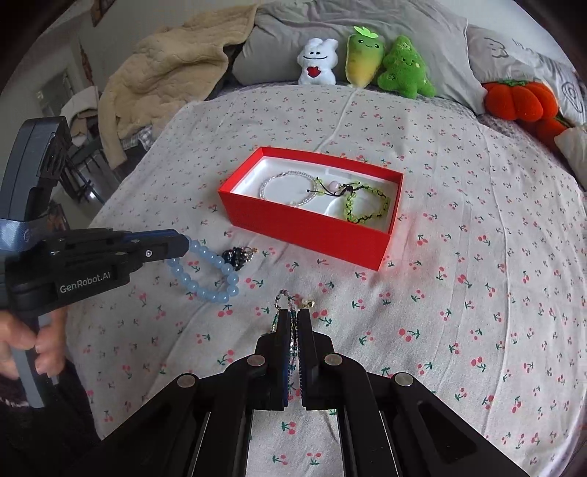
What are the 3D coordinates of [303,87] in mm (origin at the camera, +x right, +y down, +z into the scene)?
(22, -407, 427)

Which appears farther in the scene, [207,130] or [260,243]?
[207,130]

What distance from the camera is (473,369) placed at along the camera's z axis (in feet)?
0.43

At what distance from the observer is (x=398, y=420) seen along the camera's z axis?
4.7cm

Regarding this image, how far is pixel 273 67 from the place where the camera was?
0.56 m

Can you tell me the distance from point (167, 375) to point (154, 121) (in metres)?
0.92

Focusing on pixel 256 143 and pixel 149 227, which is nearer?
pixel 149 227

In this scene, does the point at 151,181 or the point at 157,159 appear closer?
the point at 151,181

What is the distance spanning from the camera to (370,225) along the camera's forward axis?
197mm

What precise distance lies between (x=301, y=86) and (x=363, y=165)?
1.275 ft

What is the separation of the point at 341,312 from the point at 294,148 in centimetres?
26.9

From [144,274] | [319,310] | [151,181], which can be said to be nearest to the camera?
[319,310]

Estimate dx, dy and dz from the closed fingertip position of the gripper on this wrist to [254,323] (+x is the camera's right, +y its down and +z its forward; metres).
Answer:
(-0.037, 0.023, 0.066)

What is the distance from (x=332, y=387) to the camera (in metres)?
0.07

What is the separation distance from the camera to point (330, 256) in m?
0.23

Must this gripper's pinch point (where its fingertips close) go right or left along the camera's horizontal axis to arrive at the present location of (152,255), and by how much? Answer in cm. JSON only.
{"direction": "left", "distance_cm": 10.3}

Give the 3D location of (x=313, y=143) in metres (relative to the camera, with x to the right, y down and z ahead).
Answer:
(0.032, -0.189, 0.337)

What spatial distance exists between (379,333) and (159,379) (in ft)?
0.67

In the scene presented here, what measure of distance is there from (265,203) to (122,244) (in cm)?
12.8

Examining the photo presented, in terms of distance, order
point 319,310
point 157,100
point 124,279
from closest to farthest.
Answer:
1. point 124,279
2. point 319,310
3. point 157,100

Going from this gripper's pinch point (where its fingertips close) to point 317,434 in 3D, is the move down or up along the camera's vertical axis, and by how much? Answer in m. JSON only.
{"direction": "down", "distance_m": 0.092}

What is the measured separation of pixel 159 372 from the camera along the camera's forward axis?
0.17m

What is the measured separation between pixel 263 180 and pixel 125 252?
7.14 inches

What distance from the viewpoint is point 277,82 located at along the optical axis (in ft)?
2.07

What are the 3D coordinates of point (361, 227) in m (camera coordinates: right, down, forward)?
(0.053, -0.024, 0.172)

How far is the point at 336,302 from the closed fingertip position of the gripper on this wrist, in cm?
7.6

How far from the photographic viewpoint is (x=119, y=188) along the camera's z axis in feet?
1.56
